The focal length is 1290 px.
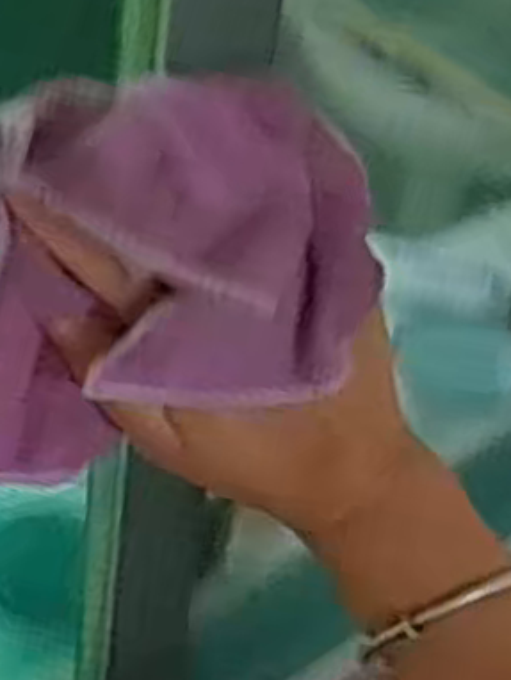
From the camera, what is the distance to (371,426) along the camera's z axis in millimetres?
416

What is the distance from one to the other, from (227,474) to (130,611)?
20.3 centimetres

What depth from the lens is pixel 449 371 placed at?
81.2 cm

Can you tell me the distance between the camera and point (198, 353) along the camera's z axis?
15.15 inches

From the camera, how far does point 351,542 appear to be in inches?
16.52

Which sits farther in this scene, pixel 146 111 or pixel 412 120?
pixel 412 120

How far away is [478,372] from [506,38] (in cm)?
109.5

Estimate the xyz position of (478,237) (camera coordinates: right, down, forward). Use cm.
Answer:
(16.9, -7.9, 101.1)

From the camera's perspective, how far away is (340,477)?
1.364 ft

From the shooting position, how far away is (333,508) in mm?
417

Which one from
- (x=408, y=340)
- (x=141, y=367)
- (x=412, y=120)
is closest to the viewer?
(x=141, y=367)

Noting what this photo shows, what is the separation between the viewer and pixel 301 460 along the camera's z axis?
16.24 inches

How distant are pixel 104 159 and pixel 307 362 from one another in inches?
3.78

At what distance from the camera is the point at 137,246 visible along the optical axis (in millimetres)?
345

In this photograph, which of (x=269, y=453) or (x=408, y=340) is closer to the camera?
(x=269, y=453)

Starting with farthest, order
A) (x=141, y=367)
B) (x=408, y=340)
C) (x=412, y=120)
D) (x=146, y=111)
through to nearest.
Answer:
(x=412, y=120)
(x=408, y=340)
(x=141, y=367)
(x=146, y=111)

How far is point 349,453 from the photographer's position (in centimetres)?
41.5

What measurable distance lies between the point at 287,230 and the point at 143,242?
41mm

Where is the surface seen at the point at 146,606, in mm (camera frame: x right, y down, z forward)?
(-49, 120, 586)

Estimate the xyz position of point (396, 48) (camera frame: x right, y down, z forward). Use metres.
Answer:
(0.193, -0.404, 1.812)

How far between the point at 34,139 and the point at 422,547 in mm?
185

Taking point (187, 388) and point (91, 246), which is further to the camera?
point (187, 388)

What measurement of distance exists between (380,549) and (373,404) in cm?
4.7
